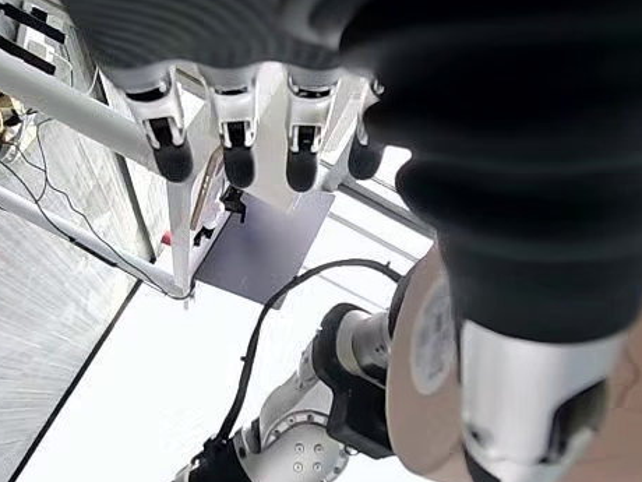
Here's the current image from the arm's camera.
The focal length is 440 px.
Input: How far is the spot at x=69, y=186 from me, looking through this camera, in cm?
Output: ~163.1 centimeters
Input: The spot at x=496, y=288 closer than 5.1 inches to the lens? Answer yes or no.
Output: yes
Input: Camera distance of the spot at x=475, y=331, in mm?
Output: ~72 millimeters
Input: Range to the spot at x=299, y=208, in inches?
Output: ~41.7 inches
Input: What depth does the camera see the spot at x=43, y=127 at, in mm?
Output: ~1336 millimeters
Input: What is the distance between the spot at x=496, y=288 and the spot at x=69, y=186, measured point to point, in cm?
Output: ~186.0 centimeters
